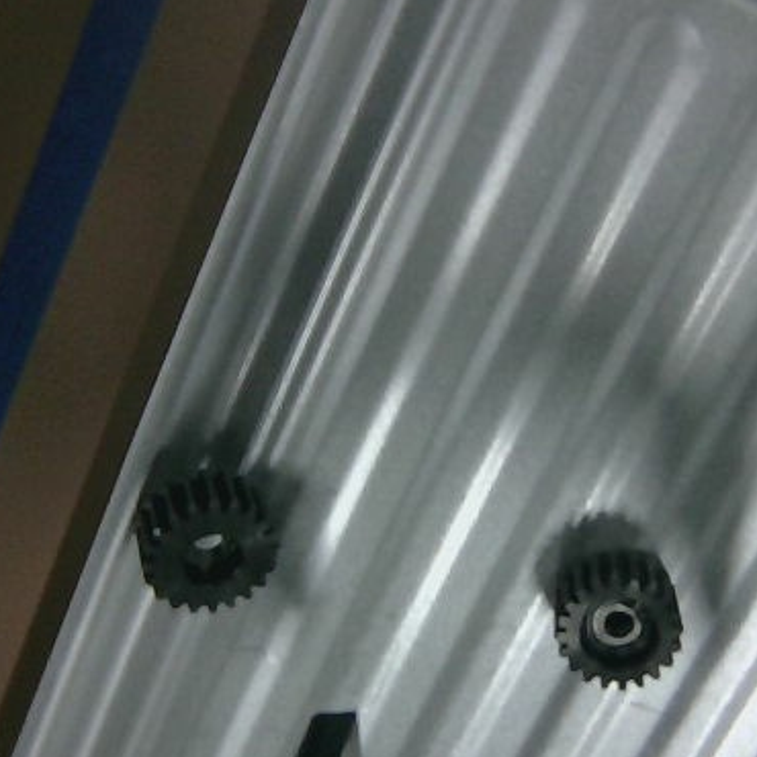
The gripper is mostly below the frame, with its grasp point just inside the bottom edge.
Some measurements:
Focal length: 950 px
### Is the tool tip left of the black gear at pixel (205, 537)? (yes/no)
No

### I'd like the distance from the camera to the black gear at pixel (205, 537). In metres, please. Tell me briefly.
Roughly 0.156m.

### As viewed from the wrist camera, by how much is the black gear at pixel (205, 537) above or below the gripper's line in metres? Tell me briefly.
Nudge it 0.037m up.

